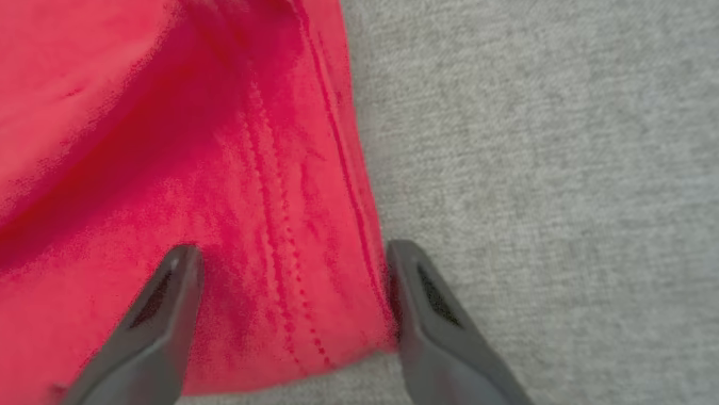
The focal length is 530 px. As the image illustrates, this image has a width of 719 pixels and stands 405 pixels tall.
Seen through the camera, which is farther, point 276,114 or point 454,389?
point 276,114

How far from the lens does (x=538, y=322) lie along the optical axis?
0.098 metres

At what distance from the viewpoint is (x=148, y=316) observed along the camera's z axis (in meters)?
0.085

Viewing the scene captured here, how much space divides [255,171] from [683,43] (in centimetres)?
8.7

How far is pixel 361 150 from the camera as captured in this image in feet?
0.376

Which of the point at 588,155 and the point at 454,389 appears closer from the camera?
the point at 454,389

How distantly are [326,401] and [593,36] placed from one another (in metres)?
0.090

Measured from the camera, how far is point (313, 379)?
4.00 inches

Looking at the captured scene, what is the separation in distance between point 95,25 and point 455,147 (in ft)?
0.352

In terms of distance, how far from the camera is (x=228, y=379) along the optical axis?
0.104 metres

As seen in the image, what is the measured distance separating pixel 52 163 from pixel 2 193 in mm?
16

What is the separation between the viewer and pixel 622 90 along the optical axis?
0.109 m

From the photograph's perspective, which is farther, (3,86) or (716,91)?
(3,86)

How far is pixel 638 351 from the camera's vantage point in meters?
0.094

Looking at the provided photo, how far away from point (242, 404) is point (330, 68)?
75mm

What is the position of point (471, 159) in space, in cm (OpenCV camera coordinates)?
(2.2, -0.8, 11.0)

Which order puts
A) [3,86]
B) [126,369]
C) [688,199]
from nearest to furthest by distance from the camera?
[126,369]
[688,199]
[3,86]

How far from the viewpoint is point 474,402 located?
7.4 centimetres

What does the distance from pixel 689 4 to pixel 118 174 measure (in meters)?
0.125

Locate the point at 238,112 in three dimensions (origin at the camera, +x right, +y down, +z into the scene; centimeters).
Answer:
(-2.7, -2.1, 11.8)

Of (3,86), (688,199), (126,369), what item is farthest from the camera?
(3,86)

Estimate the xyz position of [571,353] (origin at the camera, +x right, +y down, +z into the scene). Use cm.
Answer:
(3.6, 2.6, 9.6)

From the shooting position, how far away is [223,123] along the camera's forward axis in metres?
0.118
